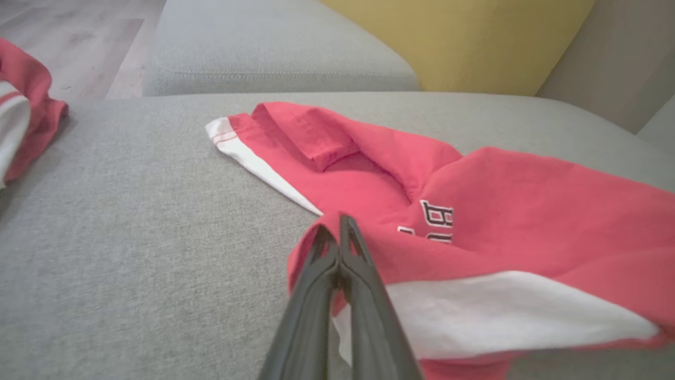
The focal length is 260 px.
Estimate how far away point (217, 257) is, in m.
0.136
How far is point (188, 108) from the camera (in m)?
0.250
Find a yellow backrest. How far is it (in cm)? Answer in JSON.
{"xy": [476, 45], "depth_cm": 51.5}
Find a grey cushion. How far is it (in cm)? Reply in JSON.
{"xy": [238, 45], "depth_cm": 45.4}
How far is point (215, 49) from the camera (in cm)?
43.5
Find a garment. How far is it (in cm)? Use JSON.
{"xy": [521, 241], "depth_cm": 15.1}
